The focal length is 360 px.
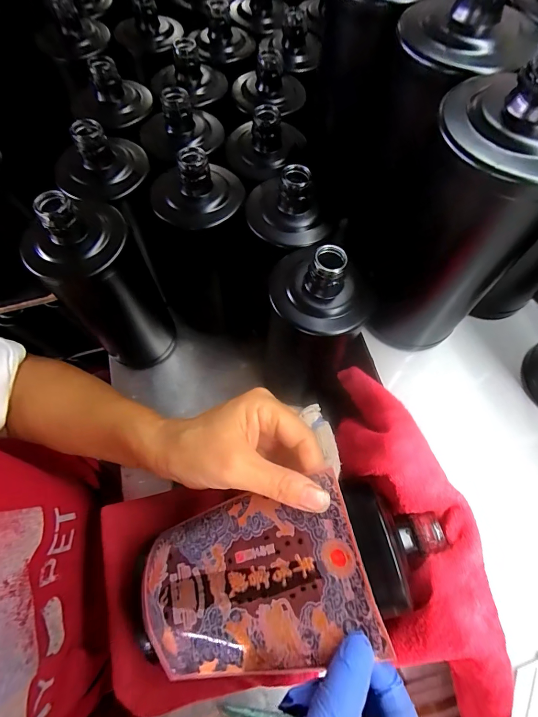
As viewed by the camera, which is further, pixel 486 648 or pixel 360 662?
pixel 486 648

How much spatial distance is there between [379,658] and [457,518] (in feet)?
0.317

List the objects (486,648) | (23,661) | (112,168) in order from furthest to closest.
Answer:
(112,168) → (23,661) → (486,648)

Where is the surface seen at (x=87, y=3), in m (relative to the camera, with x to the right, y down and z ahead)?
(-0.208, -0.407, 0.412)

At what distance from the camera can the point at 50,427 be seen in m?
0.288

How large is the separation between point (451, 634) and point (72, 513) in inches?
11.76

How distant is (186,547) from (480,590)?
0.588ft

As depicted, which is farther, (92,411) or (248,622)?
(92,411)

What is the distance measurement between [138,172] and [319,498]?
301 mm

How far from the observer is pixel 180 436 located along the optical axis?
22.8 cm

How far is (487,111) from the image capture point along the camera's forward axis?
6.74 inches

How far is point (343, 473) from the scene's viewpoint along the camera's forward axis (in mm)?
266

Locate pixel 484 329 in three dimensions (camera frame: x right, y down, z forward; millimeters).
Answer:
(194, -26, 323)

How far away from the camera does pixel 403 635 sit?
0.223 meters

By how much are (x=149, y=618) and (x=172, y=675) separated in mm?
40

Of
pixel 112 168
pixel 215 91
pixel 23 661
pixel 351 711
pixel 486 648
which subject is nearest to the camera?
pixel 351 711

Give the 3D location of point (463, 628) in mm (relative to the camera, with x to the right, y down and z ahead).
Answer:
(110, 153, 203)

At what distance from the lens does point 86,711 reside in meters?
0.363

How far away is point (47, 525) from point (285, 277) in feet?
0.889

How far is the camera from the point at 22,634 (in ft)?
0.809

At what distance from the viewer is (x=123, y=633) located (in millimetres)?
264

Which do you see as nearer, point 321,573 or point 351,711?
point 351,711

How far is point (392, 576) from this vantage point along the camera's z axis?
213 millimetres
